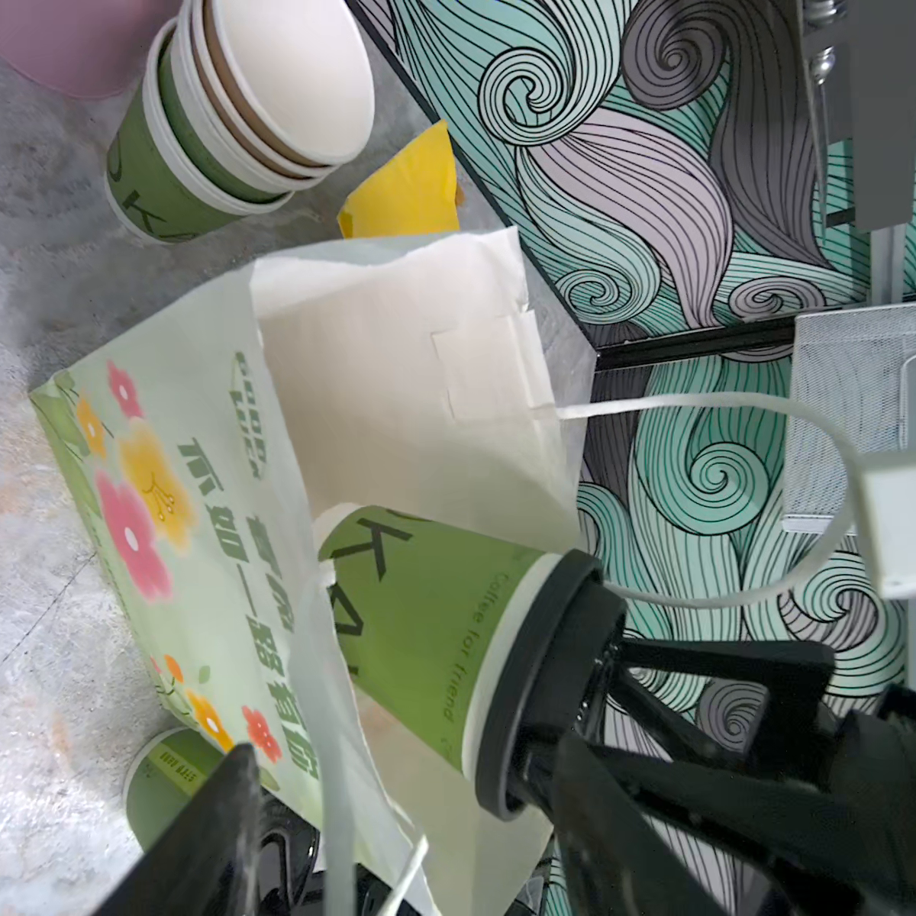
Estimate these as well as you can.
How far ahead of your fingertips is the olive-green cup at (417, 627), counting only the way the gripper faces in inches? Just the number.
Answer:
3.1
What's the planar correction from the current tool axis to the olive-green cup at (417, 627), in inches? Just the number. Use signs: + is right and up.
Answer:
0.1, -1.7
